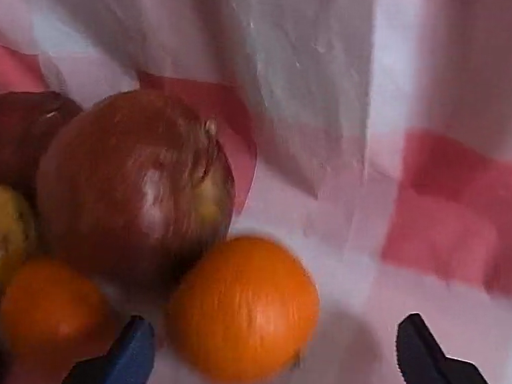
**Question:** Which sideways nudge to the wrinkled dark-red fruit at (x=135, y=183) is the risky one with the orange at (x=243, y=312) nearby, right or left from the camera's view?
**Answer:** right

**Question:** Suppose a robot must pull the wrinkled dark-red fruit at (x=135, y=183), not push it, so it ends up further off-centre in the image. Which side of the wrinkled dark-red fruit at (x=135, y=183) should the gripper hold, left or right?
**Answer:** left

